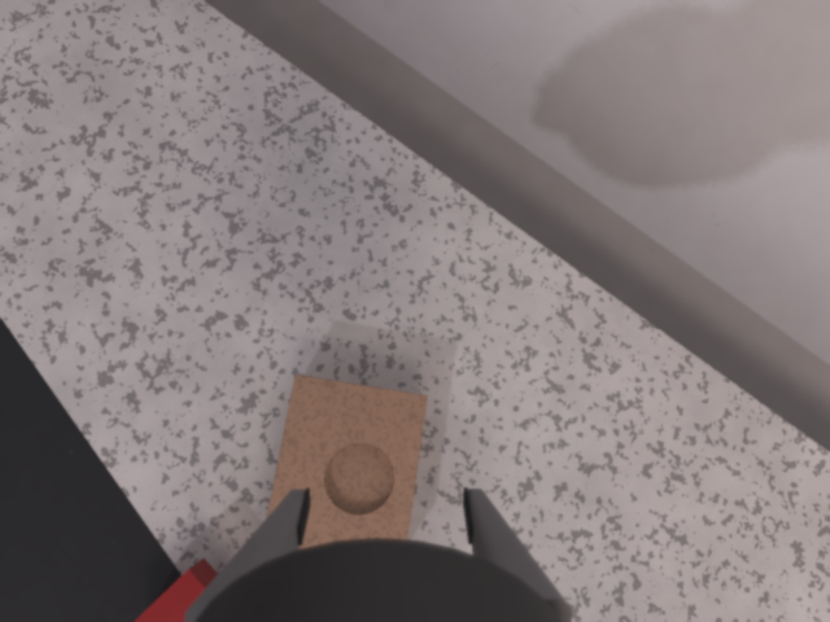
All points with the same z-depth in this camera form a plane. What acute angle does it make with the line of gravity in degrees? 75°.
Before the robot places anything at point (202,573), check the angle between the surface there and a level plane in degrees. 90°.
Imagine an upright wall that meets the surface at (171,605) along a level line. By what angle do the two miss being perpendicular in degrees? 0°.
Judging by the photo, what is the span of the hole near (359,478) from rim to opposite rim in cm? 3.5 cm.
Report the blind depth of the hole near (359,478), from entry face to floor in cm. 0.6 cm.
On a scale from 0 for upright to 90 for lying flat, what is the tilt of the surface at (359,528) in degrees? 90°.
